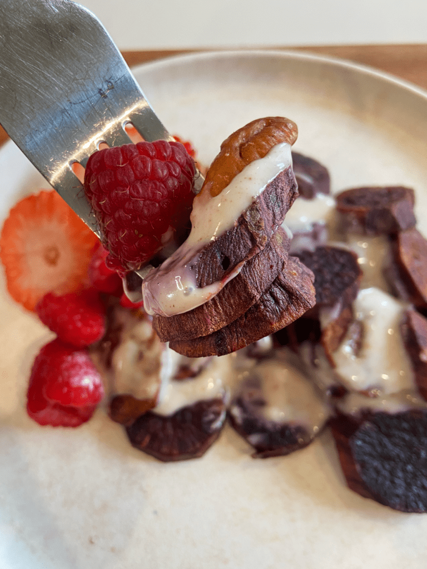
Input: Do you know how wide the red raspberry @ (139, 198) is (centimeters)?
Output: Looks like 2.0 centimeters.
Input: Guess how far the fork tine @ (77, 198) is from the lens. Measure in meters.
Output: Roughly 0.120 meters.
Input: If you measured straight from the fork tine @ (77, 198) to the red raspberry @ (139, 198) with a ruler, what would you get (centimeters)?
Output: My estimate is 1.8 centimeters.
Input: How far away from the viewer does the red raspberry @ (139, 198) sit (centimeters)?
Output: 10.8 centimeters or so.
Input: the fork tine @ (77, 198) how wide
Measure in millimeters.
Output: Approximately 4 millimeters.
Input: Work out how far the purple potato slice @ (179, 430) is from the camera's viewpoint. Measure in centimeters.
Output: I'd say 15.5 centimeters.
